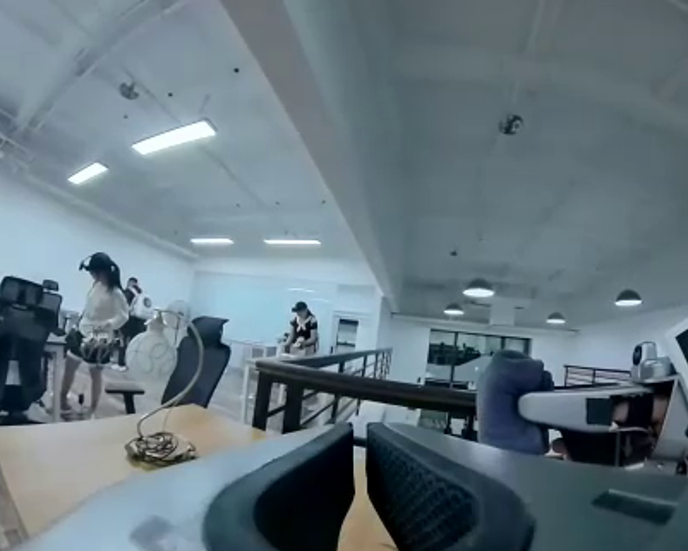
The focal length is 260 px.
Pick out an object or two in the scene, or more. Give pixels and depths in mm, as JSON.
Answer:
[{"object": "cloth", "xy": [506, 397], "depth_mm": 180}]

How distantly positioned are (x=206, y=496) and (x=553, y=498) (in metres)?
0.09

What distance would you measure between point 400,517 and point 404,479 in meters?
0.02

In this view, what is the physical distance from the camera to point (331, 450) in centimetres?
8.3

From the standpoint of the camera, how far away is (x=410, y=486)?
0.07 metres

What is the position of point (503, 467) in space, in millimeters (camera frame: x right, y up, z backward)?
(47, -56, -57)

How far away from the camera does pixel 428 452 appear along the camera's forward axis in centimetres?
7.1

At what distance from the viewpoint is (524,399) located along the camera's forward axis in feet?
0.55

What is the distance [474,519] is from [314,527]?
0.188ft

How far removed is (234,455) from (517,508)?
8.4cm

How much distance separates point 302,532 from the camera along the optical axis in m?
0.06

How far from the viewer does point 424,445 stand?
0.249 feet

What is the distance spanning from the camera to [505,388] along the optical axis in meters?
0.18

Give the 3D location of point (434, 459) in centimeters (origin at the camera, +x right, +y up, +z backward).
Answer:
(2.9, -5.7, -6.7)

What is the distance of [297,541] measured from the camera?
0.06 metres
